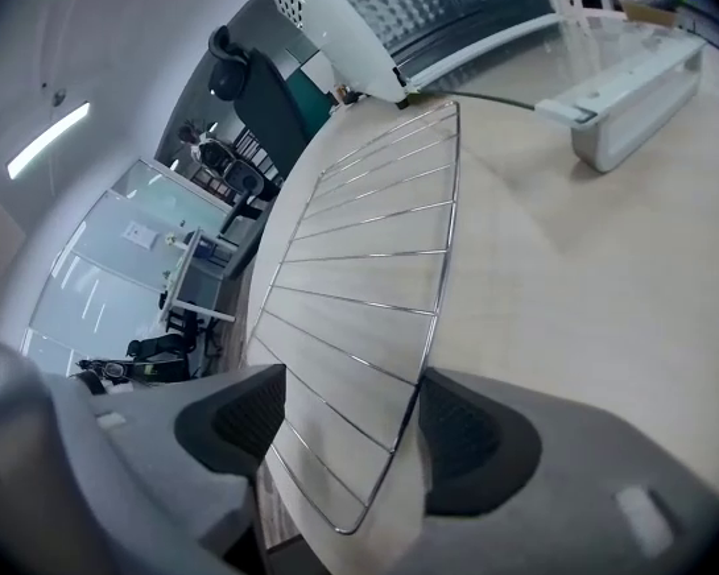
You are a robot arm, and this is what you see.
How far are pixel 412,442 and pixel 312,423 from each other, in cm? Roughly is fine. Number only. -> 8
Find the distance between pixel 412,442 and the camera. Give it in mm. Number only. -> 93
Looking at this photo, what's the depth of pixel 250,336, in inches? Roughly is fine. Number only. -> 9
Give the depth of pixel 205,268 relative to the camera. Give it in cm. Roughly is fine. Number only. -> 264
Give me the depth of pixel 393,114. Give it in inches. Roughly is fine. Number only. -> 9
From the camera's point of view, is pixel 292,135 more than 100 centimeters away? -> no
